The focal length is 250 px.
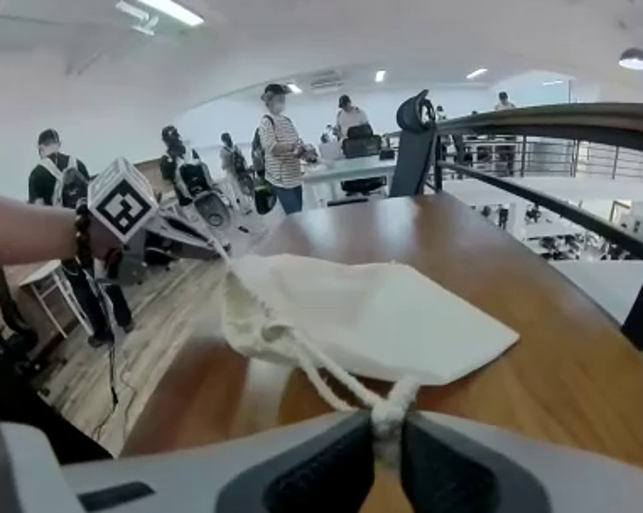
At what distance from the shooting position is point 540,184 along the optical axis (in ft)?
11.502

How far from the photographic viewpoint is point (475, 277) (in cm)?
35.5

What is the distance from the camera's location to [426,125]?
0.933 meters

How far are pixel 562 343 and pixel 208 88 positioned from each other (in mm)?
5169

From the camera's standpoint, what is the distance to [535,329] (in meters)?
0.226

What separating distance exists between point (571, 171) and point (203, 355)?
237.79 inches

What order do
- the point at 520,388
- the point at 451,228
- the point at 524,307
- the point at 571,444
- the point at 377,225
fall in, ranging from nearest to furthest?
1. the point at 571,444
2. the point at 520,388
3. the point at 524,307
4. the point at 451,228
5. the point at 377,225

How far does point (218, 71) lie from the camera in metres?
3.710

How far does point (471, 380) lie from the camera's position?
0.203m

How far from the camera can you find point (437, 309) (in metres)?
0.294

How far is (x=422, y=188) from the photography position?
3.253 ft

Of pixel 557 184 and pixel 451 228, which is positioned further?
pixel 557 184

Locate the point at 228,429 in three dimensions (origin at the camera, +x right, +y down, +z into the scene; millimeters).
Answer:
(-104, 172, 231)

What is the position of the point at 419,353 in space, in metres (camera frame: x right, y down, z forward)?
(0.097, 0.099, 0.233)

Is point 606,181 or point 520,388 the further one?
point 606,181

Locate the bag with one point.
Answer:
[353,313]

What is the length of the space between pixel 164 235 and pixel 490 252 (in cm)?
52.8

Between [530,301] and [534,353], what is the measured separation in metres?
0.102
